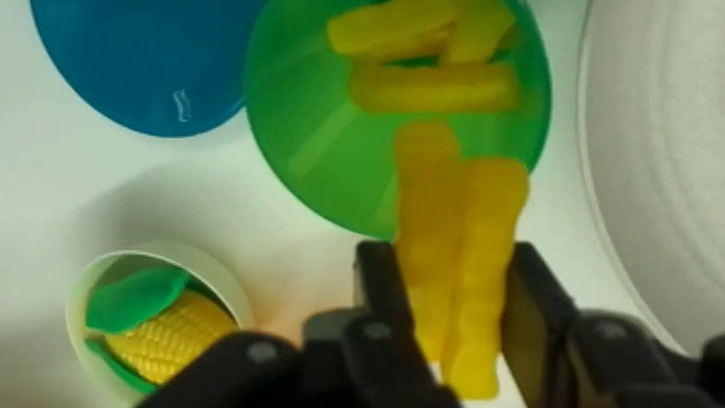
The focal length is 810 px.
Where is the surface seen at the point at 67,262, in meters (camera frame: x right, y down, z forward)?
(-0.132, 0.026, 0.352)

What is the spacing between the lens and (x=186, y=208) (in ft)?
1.057

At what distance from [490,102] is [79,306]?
0.183m

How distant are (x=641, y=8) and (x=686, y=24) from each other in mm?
21

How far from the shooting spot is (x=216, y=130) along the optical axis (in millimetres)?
302

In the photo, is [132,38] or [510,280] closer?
[510,280]

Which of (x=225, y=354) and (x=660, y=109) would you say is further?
(x=660, y=109)

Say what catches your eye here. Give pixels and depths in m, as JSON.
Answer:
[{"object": "green cup", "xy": [300, 90], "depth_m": 0.223}, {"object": "blue disc", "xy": [145, 3], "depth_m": 0.278}]

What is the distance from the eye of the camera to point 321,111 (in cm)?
22.8

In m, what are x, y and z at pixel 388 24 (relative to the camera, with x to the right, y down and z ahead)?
(0.007, -0.051, 0.230)

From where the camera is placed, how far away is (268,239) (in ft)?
1.048

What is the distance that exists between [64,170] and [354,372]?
0.248m

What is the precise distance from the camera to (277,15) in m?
0.201

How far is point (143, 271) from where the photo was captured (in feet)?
0.961

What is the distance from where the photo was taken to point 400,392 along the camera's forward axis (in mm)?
106

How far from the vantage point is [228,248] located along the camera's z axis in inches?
12.83

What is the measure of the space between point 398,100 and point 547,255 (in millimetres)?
94

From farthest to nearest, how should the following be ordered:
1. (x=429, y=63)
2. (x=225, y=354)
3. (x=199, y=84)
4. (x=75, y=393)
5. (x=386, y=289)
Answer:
(x=75, y=393), (x=199, y=84), (x=429, y=63), (x=386, y=289), (x=225, y=354)
